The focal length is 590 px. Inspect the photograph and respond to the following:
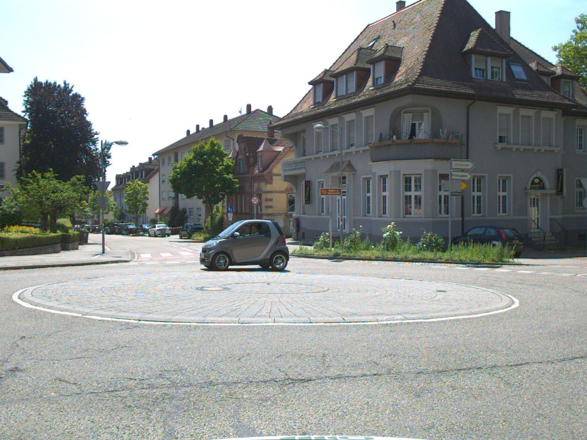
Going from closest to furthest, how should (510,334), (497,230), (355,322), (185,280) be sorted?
(510,334) < (355,322) < (185,280) < (497,230)

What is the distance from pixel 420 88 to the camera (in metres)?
30.5

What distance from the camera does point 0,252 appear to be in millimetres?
22819

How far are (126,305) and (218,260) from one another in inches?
344

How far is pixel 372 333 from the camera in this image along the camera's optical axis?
7.43 m

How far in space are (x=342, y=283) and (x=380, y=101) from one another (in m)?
21.2

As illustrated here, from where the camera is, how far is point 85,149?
54.2 meters

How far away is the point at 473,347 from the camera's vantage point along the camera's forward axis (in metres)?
6.85

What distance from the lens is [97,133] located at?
5422 centimetres

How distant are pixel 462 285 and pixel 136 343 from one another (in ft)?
31.1

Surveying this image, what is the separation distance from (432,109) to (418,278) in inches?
717

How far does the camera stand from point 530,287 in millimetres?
13964

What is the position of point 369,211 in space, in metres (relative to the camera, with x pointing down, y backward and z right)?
(-0.48, -35.36, 4.57)

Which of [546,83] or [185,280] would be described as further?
[546,83]

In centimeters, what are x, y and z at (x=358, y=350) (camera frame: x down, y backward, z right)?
(138, -657, 73)

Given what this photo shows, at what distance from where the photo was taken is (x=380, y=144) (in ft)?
107

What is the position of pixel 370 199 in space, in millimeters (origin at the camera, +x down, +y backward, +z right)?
(-1152, -35313, 4597)

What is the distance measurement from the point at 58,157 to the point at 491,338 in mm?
50933

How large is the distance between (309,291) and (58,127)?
4596 centimetres

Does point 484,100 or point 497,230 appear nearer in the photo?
point 497,230

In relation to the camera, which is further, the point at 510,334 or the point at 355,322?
the point at 355,322

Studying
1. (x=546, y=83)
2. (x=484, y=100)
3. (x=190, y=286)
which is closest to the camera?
(x=190, y=286)

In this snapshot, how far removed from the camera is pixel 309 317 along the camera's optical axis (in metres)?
8.36
